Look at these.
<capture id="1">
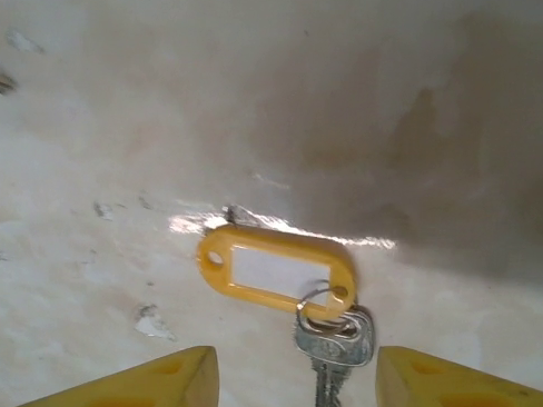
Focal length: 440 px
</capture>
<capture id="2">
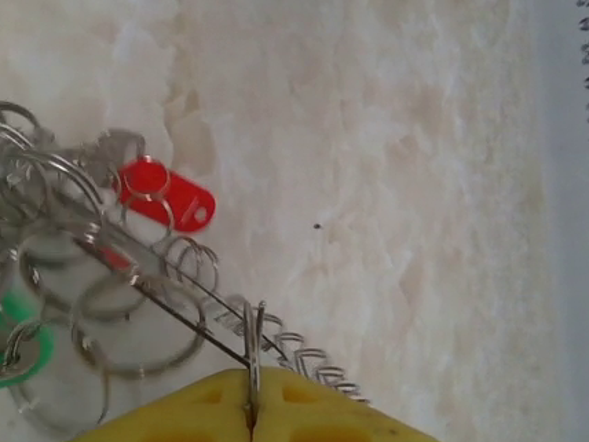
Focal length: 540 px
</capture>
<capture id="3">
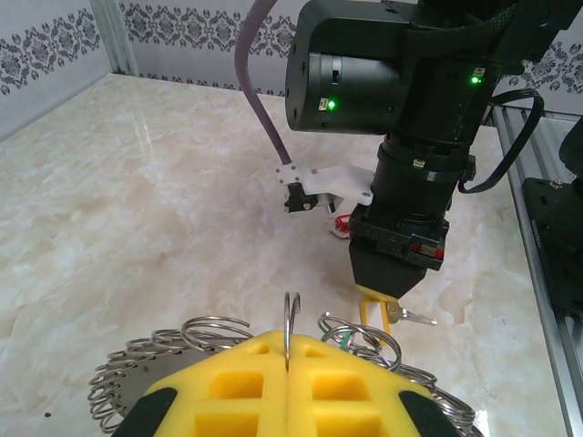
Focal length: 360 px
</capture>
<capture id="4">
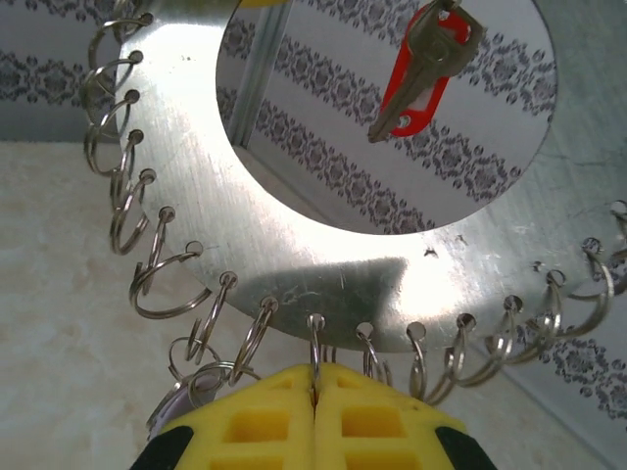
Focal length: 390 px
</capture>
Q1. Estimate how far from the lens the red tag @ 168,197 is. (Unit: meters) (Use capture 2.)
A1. Roughly 0.230m

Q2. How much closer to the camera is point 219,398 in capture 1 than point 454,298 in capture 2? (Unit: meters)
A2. 0.259m

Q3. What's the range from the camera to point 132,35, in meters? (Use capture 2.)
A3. Roughly 0.224m

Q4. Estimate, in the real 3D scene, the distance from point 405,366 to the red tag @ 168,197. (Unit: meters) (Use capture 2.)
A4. Roughly 0.211m

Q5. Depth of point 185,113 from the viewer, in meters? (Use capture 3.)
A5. Roughly 0.585m

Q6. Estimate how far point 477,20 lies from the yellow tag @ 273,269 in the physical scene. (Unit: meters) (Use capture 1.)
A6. Roughly 0.082m

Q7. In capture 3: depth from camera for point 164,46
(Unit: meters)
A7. Roughly 0.717m

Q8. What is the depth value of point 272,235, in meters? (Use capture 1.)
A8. Roughly 0.125m

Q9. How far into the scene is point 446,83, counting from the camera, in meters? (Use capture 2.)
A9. Roughly 0.424m

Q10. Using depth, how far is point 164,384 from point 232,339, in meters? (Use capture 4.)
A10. Roughly 0.087m

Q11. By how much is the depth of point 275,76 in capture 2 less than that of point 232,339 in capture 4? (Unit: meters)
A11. 0.124m

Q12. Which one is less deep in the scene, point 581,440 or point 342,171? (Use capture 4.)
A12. Point 581,440

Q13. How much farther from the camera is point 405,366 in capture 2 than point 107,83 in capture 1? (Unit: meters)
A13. 0.239m

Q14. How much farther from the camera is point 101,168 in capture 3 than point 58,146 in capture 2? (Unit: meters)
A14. 0.277m

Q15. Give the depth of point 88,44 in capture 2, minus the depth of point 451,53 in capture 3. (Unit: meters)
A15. 0.028m

